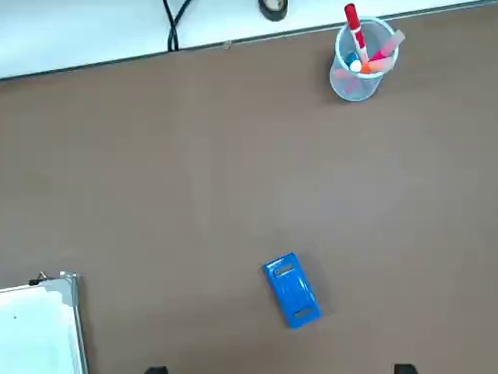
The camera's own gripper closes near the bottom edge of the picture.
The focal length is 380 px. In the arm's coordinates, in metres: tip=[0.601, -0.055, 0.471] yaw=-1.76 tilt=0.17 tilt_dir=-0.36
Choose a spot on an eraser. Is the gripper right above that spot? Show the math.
Eraser: at (290, 290)
Spot straight below the gripper: (293, 283)
Error right in the image ≈ -0.005 m
Error up in the image ≈ -0.011 m
Image right, in the arm's axes = (cos(yaw), sin(yaw)) = (cos(-1.76), sin(-1.76)) = (-0.188, -0.982)
Image up, in the arm's axes = (-sin(yaw), cos(yaw)) = (0.982, -0.188)
Move = error right × image right + error up × image up = -0.005 × (-0.188, -0.982) + (-0.011) × (0.982, -0.188) = (-0.010, 0.007) m
New position = tip + move = (0.601, -0.055) + (-0.010, 0.007) = (0.591, -0.048) m
Distance to move = √((-0.010)² + 0.007²) = 0.012 m
Lined up (within 0.02 m)? 0.012 < 0.02, so yes
